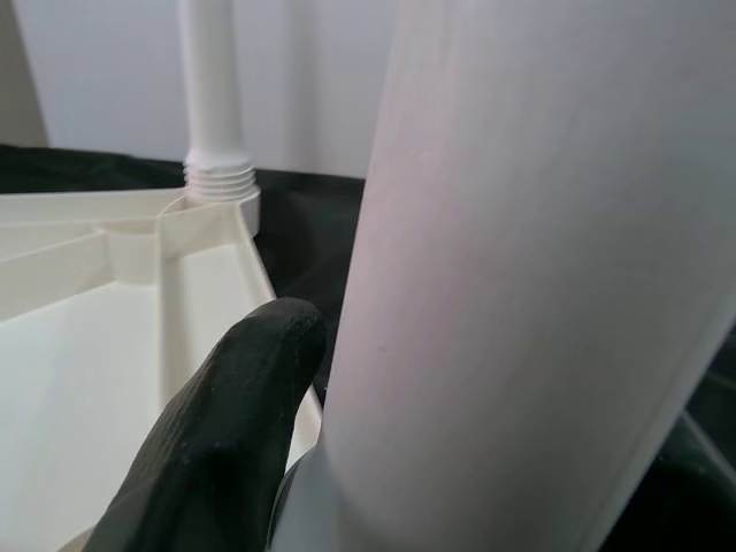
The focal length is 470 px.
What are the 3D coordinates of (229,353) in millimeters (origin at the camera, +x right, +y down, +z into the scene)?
(-20, 13, 69)

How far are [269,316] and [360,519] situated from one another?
0.04m

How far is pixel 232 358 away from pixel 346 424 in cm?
1.9

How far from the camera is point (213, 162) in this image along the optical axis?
47.9 centimetres

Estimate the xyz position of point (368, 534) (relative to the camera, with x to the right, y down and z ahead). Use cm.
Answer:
(0.0, 3.6, 6.2)

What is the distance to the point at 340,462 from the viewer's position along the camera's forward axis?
0.06 metres

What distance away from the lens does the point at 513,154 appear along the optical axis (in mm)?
52

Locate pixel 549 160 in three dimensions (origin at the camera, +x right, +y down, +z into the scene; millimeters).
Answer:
(20, -12, 51)

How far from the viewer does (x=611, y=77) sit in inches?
1.89

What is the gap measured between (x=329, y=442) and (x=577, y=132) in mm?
51

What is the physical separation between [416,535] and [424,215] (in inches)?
1.62

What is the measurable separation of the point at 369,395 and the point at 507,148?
3.4 centimetres

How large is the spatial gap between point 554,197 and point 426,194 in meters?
0.01

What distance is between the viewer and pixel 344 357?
0.06 m

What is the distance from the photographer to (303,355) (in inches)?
3.02

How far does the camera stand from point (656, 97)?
0.05 m

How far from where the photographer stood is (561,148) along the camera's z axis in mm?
51

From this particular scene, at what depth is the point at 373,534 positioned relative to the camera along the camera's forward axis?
6.1cm
